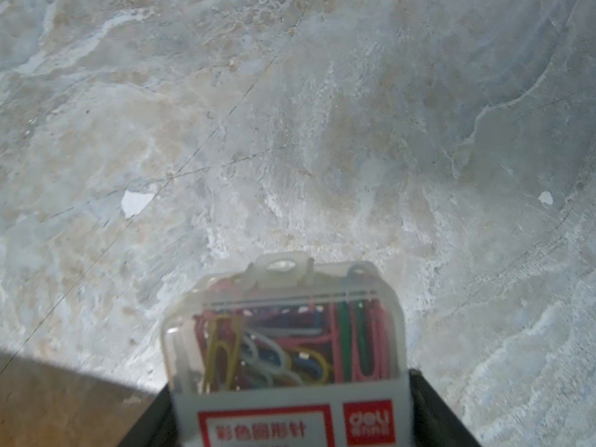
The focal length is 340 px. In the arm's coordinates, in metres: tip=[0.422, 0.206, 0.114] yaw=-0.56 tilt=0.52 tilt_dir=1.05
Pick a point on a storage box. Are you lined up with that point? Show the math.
Storage box: pixel (270, 436)
Going straight down, the gripper lands at: (292, 391)
Gap right in the image ≈ -0.004 m
Gap up in the image ≈ 0.000 m
Image right, in the arm's axes = (cos(yaw), sin(yaw)) = (cos(-0.56), sin(-0.56)) = (0.847, -0.531)
Image up, in the arm's axes = (-sin(yaw), cos(yaw)) = (0.531, 0.847)
Move = gap right * image right + gap up * image up = -0.004 * (0.847, -0.531) + 0.000 * (0.531, 0.847) = (-0.003, 0.002) m
Goal = tip + move = (0.422, 0.206) + (-0.003, 0.002) = (0.419, 0.208) m
Length of the move = sqrt((-0.003)^2 + 0.002^2) = 0.004 m
Lined up (within 0.02 m)? 0.004 < 0.02, so yes
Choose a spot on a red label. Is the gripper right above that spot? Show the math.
Red label: pixel (368, 417)
Going straight down, the gripper lands at: (292, 391)
Gap right in the image ≈ 0.017 m
Gap up in the image ≈ 0.005 m, ignoring height (the point only appears below the landing spot because of the viewpoint)
Image right, in the arm's axes = (cos(yaw), sin(yaw)) = (cos(-0.56), sin(-0.56)) = (0.847, -0.531)
Image up, in the arm's axes = (-sin(yaw), cos(yaw)) = (0.531, 0.847)
Move = gap right * image right + gap up * image up = 0.017 * (0.847, -0.531) + 0.005 * (0.531, 0.847) = (0.017, -0.005) m
Goal = tip + move = (0.422, 0.206) + (0.017, -0.005) = (0.439, 0.201) m
Length of the move = sqrt(0.017^2 + (-0.005)^2) = 0.018 m
Lined up (within 0.02 m)? 0.018 < 0.02, so yes
